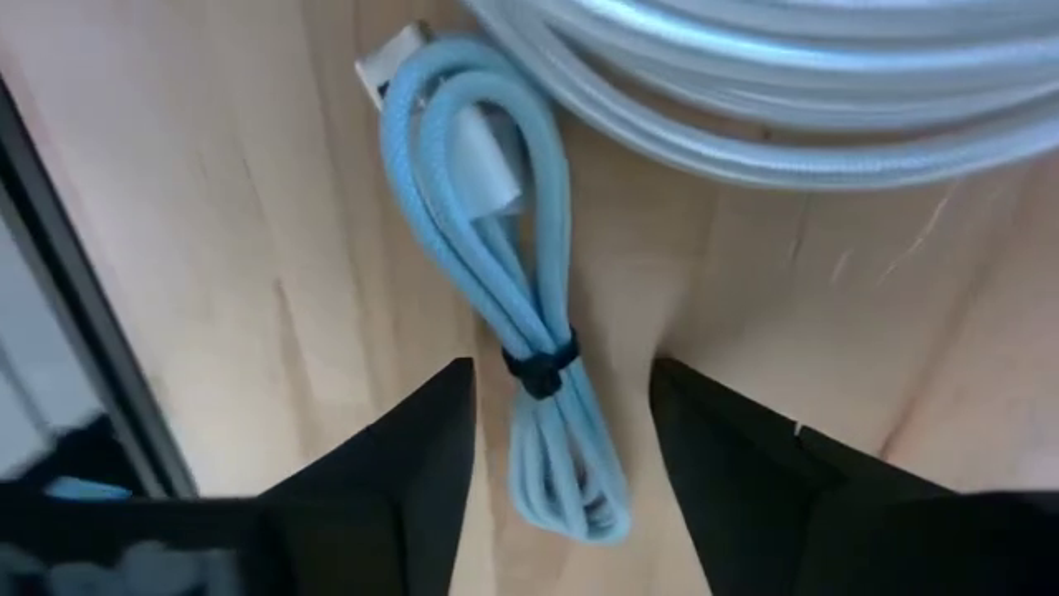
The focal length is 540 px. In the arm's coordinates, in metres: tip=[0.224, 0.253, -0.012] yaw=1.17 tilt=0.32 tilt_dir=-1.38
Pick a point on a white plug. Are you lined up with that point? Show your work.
White plug: at (483, 158)
Spot straight below the gripper: (578, 387)
Offset right in the image ≈ -0.015 m
Offset up in the image ≈ 0.047 m
Image right, in the arm's axes = (cos(yaw), sin(yaw)) = (cos(1.17), sin(1.17)) = (0.390, 0.921)
Image up, in the arm's axes = (-sin(yaw), cos(yaw)) = (-0.921, 0.390)
Move = offset right · image right + offset up · image up = -0.015 · (0.390, 0.921) + 0.047 · (-0.921, 0.390) = (-0.049, 0.005) m
Goal = tip + move = (0.224, 0.253) + (-0.049, 0.005) = (0.175, 0.258) m
Distance to move = √((-0.049)² + 0.005²) = 0.049 m
Lined up (within 0.02 m)? 0.049 ≥ 0.02, so no
